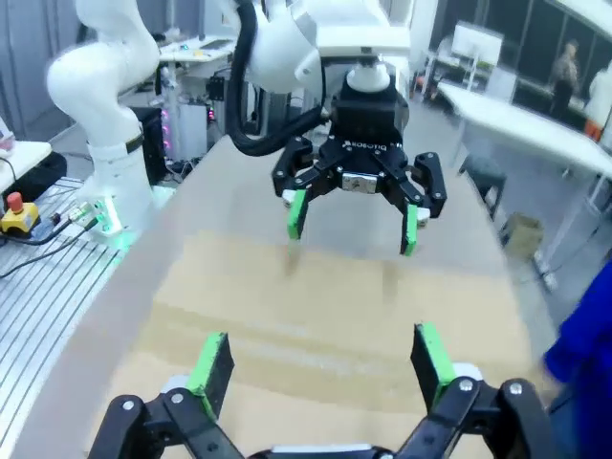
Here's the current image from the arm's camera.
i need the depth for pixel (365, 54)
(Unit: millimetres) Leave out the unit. 256
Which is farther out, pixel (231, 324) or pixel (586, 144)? pixel (586, 144)
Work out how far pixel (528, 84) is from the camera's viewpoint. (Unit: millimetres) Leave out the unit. 4774
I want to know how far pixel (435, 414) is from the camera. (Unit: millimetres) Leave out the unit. 86
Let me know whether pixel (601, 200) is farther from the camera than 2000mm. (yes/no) Yes.
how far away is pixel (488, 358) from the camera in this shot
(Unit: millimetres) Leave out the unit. 264
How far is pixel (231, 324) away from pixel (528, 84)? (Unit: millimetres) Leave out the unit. 6583
